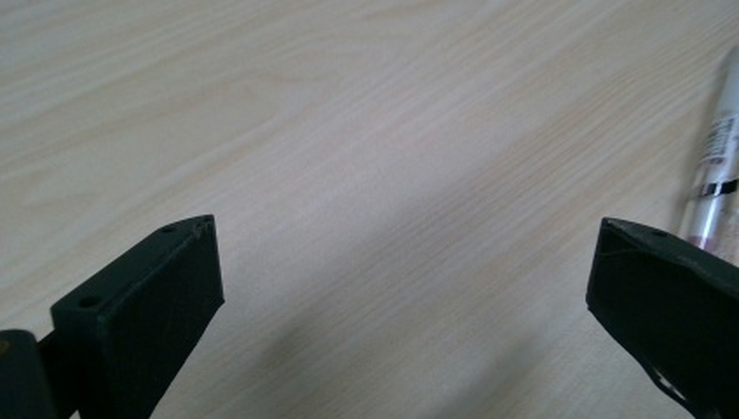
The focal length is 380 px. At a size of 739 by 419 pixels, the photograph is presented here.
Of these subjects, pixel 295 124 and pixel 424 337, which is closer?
pixel 424 337

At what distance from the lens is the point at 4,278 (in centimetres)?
13.2

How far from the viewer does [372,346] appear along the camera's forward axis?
12.6cm

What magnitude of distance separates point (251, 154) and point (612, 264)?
0.420 ft

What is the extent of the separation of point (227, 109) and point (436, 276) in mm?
112

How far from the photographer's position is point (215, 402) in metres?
0.118

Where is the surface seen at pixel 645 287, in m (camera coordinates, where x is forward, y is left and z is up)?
(0.076, -0.056, -0.016)

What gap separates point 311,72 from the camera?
0.170 m

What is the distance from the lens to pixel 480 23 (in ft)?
0.597

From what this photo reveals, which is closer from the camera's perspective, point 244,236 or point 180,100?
point 244,236

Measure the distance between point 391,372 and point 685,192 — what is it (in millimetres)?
130

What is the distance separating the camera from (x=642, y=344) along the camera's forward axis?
78 millimetres

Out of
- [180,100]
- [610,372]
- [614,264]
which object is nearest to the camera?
[614,264]

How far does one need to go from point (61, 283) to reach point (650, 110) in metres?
0.237

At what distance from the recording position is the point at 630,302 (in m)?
0.080

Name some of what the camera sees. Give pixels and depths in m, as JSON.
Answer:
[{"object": "pen", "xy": [717, 164], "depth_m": 0.139}]

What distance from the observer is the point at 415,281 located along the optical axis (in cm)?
13.4

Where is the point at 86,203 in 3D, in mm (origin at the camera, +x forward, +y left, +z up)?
(146, 110, 2)
